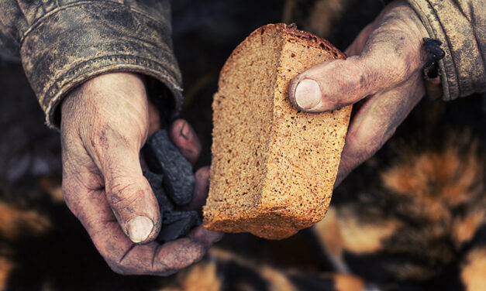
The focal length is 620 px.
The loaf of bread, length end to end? 4.9 inches
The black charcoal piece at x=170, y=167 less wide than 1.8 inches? yes
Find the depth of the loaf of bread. 13.6 inches
